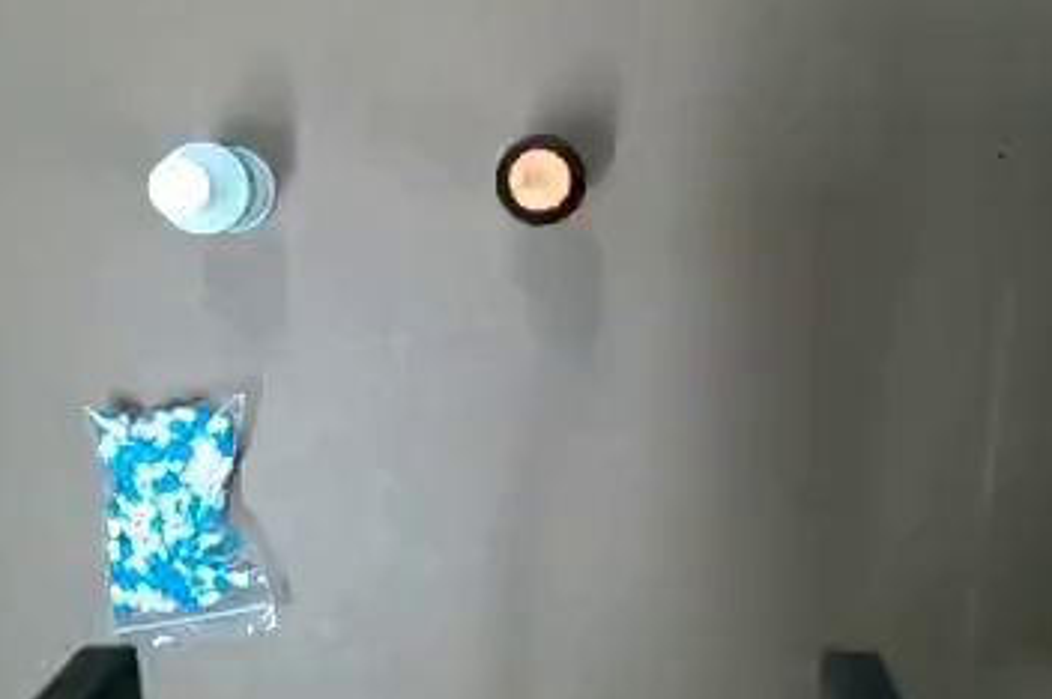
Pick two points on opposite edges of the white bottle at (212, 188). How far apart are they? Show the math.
Physical size ≈ 4.4 cm
Endpoints: (212, 144), (212, 234)
Size in the image = 234 - 144 = 90 px
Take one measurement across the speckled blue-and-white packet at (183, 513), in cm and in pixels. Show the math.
Physical size ≈ 12.7 cm
Endpoints: (173, 407), (195, 627)
Size in the image = sqrt((195 - 173)^2 + (627 - 407)^2) = 221 px
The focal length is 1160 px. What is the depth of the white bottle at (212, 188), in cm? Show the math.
Depth = focal length * physical size / size in the image = 1160 * 4.4 / 90 = 56.7 cm
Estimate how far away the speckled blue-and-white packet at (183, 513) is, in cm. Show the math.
Depth = focal length * physical size / size in the image = 1160 * 12.7 / 221 = 66.7 cm
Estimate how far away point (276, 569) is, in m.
0.658
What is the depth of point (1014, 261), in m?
0.642
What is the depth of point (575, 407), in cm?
65.0
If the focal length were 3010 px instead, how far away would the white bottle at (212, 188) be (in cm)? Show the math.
Depth = focal length * physical size / size in the image = 3010 * 4.4 / 90 = 147.2 cm
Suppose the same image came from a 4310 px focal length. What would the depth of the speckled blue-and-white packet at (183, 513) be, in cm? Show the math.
Depth = focal length * physical size / size in the image = 4310 * 12.7 / 221 = 247.7 cm
